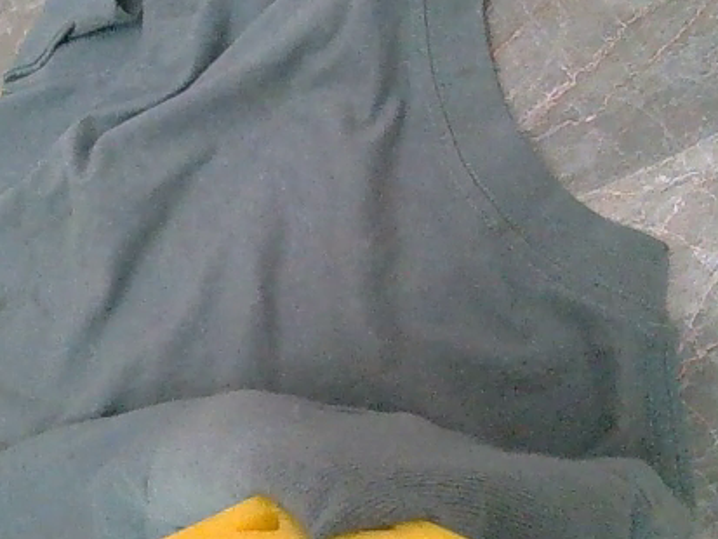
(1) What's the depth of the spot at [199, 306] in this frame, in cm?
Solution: 33.8
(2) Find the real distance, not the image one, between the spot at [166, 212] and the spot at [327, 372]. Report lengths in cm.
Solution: 12.4
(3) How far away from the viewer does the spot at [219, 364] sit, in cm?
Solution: 32.9
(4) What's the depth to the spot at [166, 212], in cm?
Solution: 35.0
